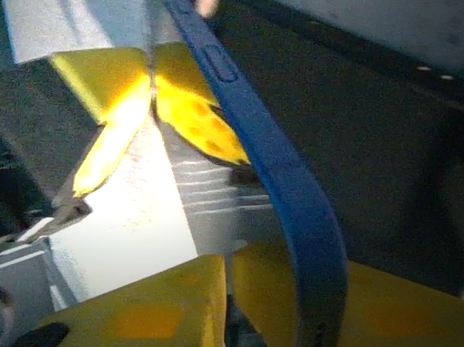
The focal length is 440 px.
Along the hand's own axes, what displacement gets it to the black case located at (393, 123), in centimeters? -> 3 centimetres right, then 3 centimetres up, then 2 centimetres forward
